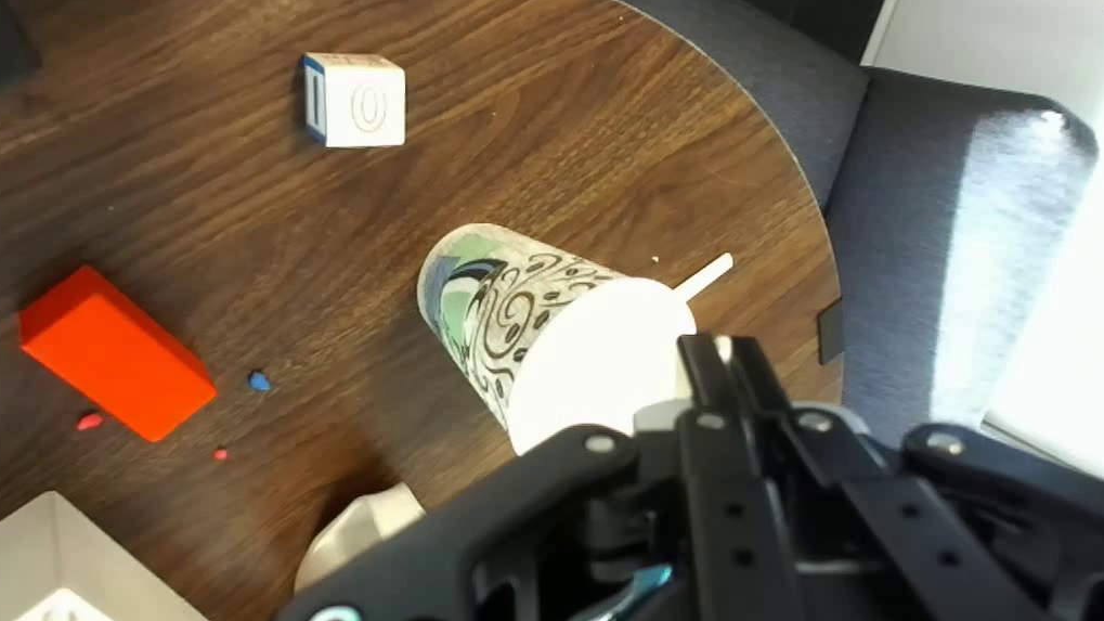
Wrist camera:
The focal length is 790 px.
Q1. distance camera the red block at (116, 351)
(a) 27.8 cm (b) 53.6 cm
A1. a

